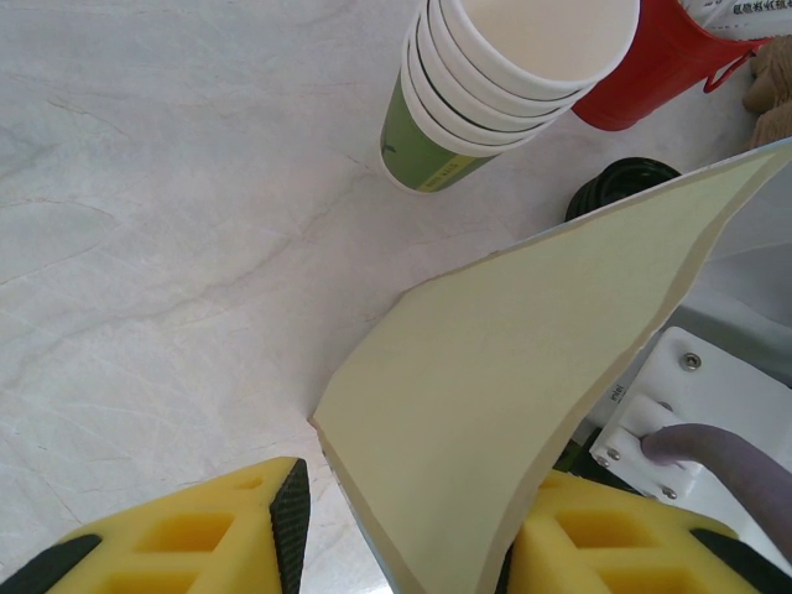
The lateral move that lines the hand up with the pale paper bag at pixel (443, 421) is 0.01 m to the right.
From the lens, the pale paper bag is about 0.11 m away.
